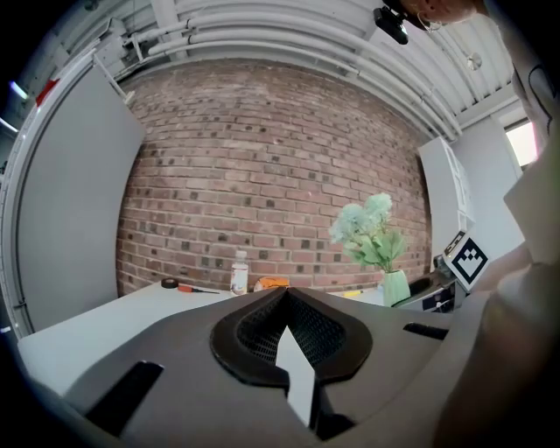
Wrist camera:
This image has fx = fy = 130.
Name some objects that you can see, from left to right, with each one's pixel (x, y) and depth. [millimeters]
- black tape roll: [166, 283], 396 mm
- clear plastic bottle: [240, 268], 453 mm
- yellow object: [269, 282], 490 mm
- green vase: [395, 287], 186 mm

